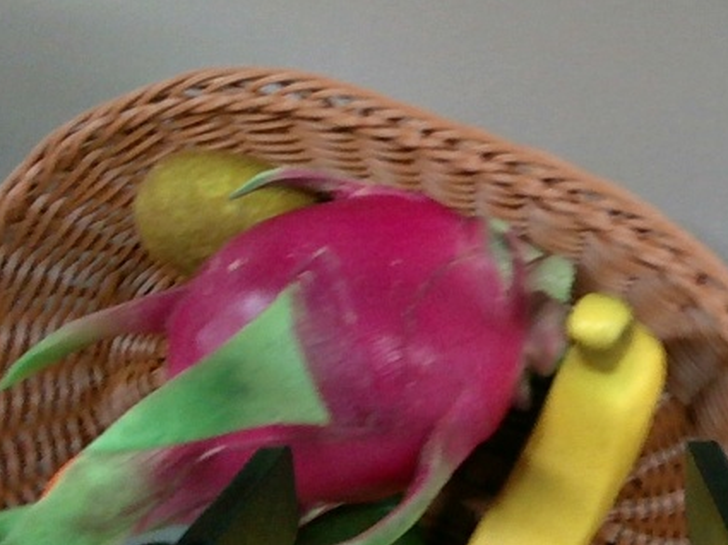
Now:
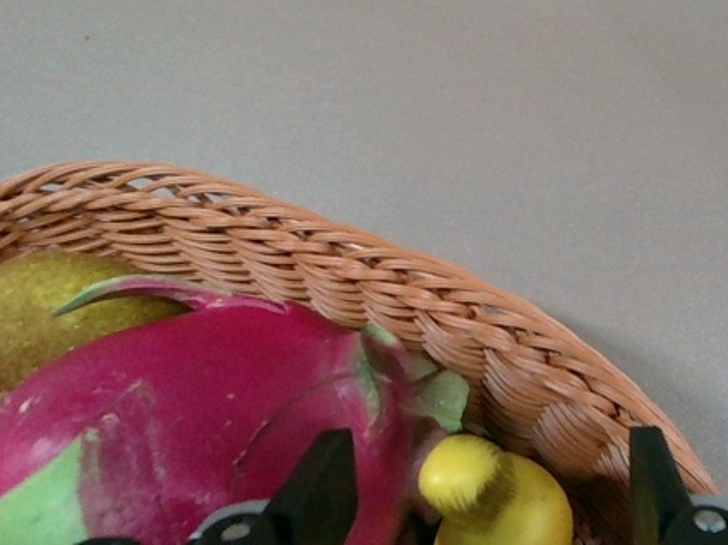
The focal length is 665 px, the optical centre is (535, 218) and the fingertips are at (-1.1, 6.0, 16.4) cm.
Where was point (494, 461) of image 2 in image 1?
[628, 312]
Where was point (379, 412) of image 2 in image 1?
[512, 280]
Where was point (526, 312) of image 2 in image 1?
[624, 198]
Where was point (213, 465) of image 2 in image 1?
[390, 314]
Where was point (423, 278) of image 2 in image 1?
[533, 170]
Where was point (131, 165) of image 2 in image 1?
[261, 71]
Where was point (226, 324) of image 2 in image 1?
[380, 207]
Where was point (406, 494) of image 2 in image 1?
[528, 350]
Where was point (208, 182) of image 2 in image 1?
[333, 87]
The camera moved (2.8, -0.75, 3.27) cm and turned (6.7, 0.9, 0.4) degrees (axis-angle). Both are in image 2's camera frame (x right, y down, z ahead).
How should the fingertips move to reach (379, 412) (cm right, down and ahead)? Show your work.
In image 1: (512, 280)
Lens distortion: small
Corrected for the turn = (512, 280) rotated by (-6.7, -0.9, -0.4) degrees = (502, 360)
Parallax in x = 502 − 379 = 123 px
Pixels from centre = 502 − 535 = -33 px
Depth = (focal length × move right − pixels from centre × move ahead) ÷ parallax = (665 × 2.8 − (-33) × 3.27) ÷ 123 = (1862 − (-107.91)) ÷ 123 = 1969.91 ÷ 123 = 16.0 cm
Right of the camera = (x − centre x) × depth ÷ focal length = (379 − 535) × 16.0 ÷ 665 = -3.8 cm
Down from the camera = (y − centre y) × depth ÷ focal length = (412 − 218) × 16.0 ÷ 665 = 4.7 cm
From the fingertips = (right, down, depth) − fingertips = (-3.8, 4.7, 16.0) − (-1.1, 6.0, 16.4) = (-2.7, -1.3, -0.4) cm
Between the fingers? maybe
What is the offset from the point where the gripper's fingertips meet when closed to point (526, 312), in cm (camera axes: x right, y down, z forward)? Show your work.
In image 1: (624, 198)
Lens distortion: small
Corrected for the turn = (624, 198) rotated by (-6.7, -0.9, -0.4) degrees = (614, 275)
Parallax in x = 614 − 526 = 88 px
Pixels from centre = 614 − 535 = 79 px
Depth = (focal length × move right − pixels from centre × move ahead) ÷ parallax = (665 × 2.8 − 79 × 3.27) ÷ 88 = (1862 − 258.33) ÷ 88 = 1603.67 ÷ 88 = 18.2 cm
Right of the camera = (x − centre x) × depth ÷ focal length = (526 − 535) × 18.2 ÷ 665 = -0.2 cm
Down from the camera = (y − centre y) × depth ÷ focal length = (312 − 218) × 18.2 ÷ 665 = 2.6 cm
From the fingertips = (right, down, depth) − fingertips = (-0.2, 2.6, 18.2) − (-1.1, 6.0, 16.4) = (0.9, -3.4, 1.8) cm
Between the fingers? no
